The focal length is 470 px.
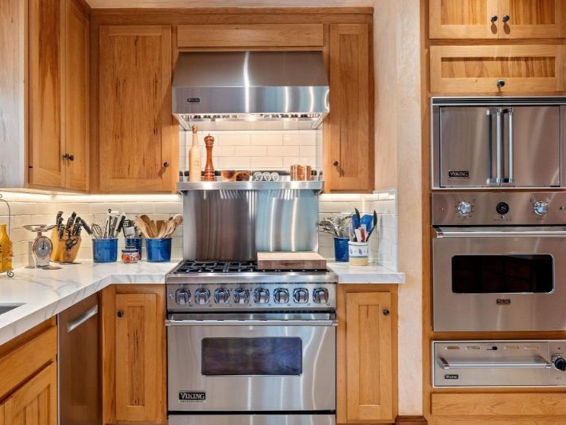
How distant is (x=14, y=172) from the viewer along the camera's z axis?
1985 millimetres

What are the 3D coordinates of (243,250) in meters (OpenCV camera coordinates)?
(-0.26, 0.25, 3.03)

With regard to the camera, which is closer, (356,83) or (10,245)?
(10,245)

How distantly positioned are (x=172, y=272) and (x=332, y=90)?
144 centimetres

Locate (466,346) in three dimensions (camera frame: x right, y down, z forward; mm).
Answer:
(934, 684, 2505)

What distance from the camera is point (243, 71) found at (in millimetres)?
2670

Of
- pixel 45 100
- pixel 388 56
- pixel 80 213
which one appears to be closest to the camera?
pixel 45 100

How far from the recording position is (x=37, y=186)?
2.09 meters

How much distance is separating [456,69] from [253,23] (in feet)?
3.90

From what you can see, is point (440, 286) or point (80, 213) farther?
point (80, 213)

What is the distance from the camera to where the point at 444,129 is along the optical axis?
8.07ft

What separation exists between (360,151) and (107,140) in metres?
1.54

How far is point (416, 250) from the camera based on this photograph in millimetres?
2485

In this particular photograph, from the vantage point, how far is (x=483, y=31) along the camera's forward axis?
8.17 ft

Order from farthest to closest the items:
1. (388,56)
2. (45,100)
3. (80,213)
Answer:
(80,213), (388,56), (45,100)

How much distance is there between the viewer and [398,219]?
2.47 meters

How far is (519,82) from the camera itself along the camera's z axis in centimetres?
250

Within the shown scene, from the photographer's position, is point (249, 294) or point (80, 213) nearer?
point (249, 294)

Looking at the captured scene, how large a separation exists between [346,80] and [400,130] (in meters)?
0.60

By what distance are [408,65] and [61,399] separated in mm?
2217

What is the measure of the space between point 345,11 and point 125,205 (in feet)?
6.04

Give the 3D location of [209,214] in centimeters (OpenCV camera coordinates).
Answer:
(-49, 1, 302)

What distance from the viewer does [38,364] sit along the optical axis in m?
1.59
